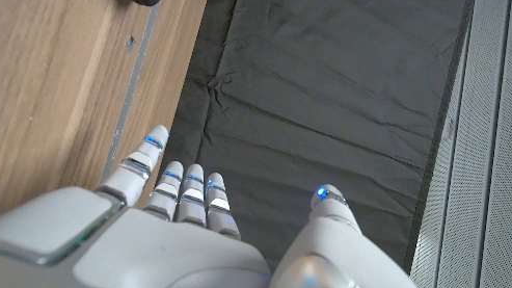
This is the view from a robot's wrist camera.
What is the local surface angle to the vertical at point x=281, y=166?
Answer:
7°.
